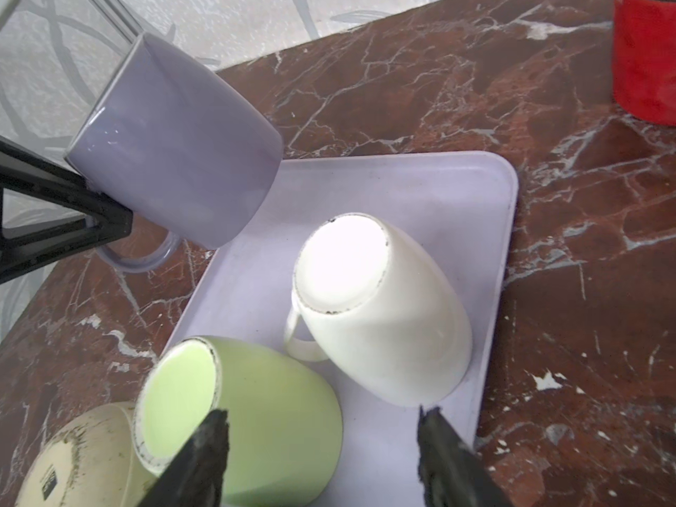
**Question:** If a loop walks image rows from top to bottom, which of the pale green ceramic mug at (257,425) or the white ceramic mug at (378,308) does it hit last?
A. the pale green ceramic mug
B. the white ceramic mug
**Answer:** A.

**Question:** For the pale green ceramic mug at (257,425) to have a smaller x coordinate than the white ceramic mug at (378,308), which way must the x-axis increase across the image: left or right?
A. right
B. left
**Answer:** A.

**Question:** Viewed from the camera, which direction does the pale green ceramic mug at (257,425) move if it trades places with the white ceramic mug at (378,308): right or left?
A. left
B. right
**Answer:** B.

